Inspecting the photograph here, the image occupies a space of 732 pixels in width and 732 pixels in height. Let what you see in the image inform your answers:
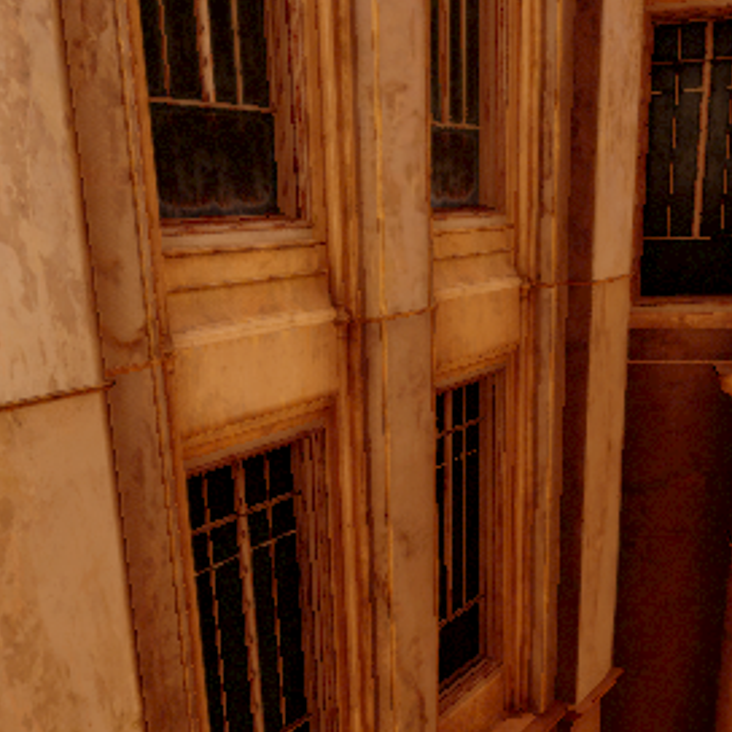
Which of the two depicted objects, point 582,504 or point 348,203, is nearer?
point 348,203

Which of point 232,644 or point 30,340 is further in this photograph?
point 232,644

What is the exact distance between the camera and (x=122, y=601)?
3599 mm

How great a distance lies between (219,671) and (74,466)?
2.17 metres

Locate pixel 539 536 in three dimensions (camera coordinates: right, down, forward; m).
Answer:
(1.49, 1.50, 7.28)

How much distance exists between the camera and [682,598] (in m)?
9.07

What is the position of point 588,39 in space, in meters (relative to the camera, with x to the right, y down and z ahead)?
(1.66, -2.41, 6.78)

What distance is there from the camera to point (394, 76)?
515 centimetres

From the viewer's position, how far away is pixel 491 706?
7362 mm

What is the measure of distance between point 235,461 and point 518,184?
3313 mm

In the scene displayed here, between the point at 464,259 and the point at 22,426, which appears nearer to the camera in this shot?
the point at 22,426

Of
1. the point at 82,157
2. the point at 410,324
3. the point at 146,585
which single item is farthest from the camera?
the point at 410,324

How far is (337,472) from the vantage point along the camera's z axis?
5.33 m

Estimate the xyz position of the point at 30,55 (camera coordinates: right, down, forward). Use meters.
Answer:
(-1.18, -1.07, 3.16)

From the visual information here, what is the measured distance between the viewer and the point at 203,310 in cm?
444

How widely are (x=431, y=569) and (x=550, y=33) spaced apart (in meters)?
4.00

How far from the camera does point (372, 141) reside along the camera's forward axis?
5.05 metres

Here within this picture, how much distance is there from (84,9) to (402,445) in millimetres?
3047

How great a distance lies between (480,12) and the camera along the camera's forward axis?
6611 mm

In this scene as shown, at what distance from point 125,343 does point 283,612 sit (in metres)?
2.39

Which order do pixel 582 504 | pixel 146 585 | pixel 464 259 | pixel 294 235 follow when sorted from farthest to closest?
pixel 582 504 > pixel 464 259 > pixel 294 235 > pixel 146 585

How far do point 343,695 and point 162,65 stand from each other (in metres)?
3.99

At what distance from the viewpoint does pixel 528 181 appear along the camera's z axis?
680cm
